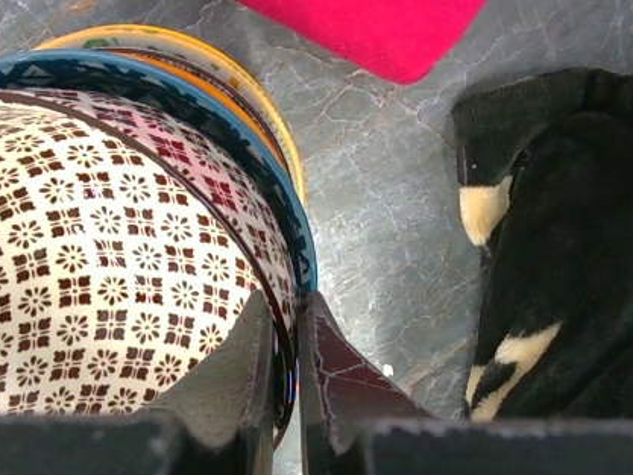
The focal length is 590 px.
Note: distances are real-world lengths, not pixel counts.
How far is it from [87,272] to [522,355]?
180 millimetres

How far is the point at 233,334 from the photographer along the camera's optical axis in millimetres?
111

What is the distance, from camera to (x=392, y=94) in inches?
11.14

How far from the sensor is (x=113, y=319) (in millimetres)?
178

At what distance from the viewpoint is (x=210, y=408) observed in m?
0.077

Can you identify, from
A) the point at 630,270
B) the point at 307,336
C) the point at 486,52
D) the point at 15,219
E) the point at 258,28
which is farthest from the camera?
the point at 486,52

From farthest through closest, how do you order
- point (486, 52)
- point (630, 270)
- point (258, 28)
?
point (486, 52)
point (258, 28)
point (630, 270)

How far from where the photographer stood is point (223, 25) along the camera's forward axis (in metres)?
0.260

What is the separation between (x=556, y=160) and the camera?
0.269 metres

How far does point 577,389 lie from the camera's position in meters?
0.230

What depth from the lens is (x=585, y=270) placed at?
24.1 centimetres

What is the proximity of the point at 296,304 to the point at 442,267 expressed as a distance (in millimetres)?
195

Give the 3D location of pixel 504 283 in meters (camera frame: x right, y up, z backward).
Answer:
(0.084, -0.020, -0.267)

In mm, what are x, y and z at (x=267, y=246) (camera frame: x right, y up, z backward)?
(-11, -2, -132)

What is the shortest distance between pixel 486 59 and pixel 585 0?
54mm

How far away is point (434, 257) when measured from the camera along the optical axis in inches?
12.37

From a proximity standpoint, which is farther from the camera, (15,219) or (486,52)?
(486,52)

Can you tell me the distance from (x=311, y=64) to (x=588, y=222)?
0.138m

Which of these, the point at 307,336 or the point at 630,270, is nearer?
the point at 307,336

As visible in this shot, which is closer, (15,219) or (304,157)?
(15,219)

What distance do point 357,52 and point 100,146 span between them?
0.428 feet

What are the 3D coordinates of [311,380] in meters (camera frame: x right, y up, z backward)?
(-0.001, -0.022, -0.090)

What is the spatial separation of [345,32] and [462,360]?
194 millimetres
